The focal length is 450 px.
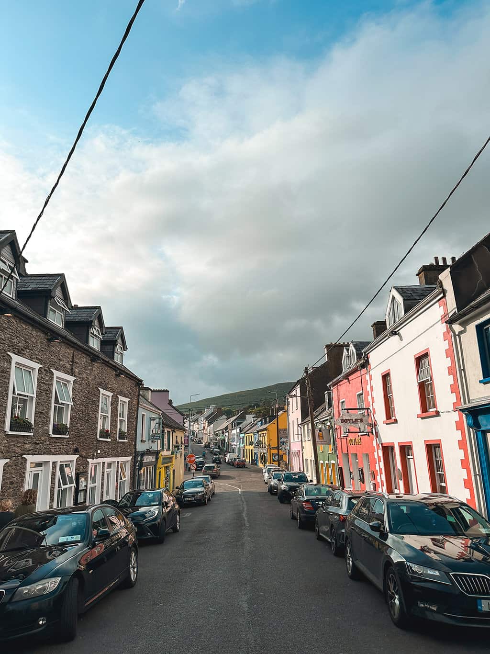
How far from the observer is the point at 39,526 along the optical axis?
718 centimetres

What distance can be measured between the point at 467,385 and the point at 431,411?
7.22 ft

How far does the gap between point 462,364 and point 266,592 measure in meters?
7.45

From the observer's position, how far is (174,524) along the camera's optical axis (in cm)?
1598

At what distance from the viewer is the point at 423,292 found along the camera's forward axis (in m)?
16.1

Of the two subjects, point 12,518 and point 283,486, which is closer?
point 12,518

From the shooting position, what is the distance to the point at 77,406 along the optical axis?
1703 centimetres

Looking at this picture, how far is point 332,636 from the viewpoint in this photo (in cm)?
559

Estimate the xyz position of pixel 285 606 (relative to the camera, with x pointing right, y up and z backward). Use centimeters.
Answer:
(61, -422, -674)

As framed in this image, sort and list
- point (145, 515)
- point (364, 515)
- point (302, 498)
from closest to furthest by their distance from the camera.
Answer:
point (364, 515), point (145, 515), point (302, 498)

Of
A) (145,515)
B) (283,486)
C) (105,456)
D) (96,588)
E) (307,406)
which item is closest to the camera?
(96,588)

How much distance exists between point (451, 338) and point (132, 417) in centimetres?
1822

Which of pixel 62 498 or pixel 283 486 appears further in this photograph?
pixel 283 486

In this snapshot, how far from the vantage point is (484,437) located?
35.2ft

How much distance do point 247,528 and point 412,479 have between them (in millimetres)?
6135

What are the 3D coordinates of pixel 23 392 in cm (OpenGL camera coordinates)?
(-648, -193, -1309)

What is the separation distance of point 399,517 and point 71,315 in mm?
16413

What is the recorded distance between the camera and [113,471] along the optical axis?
2164 centimetres

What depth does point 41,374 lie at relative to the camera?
14.2 m

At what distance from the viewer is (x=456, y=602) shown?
521cm

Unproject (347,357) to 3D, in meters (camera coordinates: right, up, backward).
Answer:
(5.83, -1.73, -25.48)

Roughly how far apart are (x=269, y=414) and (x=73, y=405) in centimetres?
6148

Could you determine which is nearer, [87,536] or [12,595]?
[12,595]
